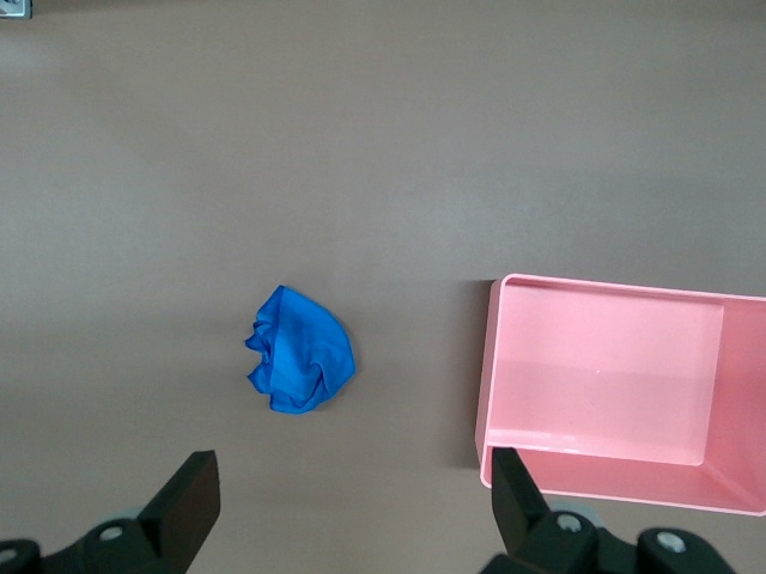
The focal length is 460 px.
> Compared to 30cm, is the cloth wider?
no
> Work out how far the pink bin located at (624, 389) is from the cloth located at (302, 341).
42.2cm
